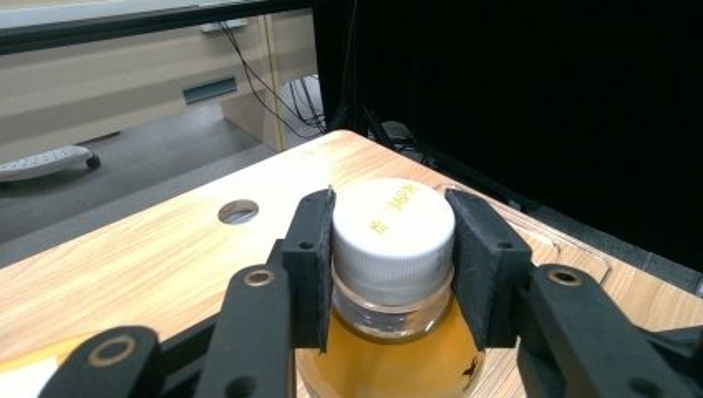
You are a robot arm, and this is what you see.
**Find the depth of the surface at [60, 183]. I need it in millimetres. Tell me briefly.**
Along the camera's viewing axis, the surface at [60, 183] is 1554 millimetres out.

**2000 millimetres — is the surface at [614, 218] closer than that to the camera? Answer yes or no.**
yes

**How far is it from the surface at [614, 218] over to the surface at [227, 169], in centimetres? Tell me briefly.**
The estimated distance from the surface at [227, 169] to the surface at [614, 218] is 150.1 centimetres.

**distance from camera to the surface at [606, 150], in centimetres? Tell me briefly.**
From the viewpoint of this photo, the surface at [606, 150] is 104.9 centimetres away.

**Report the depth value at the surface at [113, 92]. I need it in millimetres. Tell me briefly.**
The surface at [113, 92] has a depth from the camera of 1197 millimetres.

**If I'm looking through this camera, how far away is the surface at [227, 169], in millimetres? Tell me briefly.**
From the viewpoint of this photo, the surface at [227, 169] is 1650 millimetres away.

